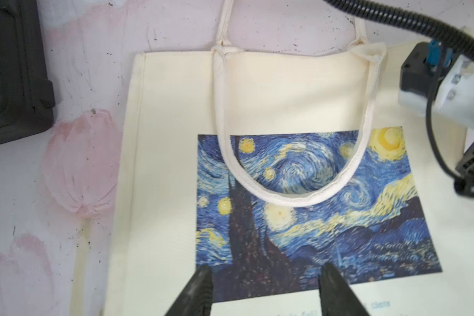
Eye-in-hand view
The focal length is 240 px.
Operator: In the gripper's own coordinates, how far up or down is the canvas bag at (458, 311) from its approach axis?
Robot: 0.168 metres down
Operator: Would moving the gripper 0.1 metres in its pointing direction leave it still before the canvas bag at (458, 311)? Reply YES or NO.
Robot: NO
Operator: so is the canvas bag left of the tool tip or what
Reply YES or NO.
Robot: NO
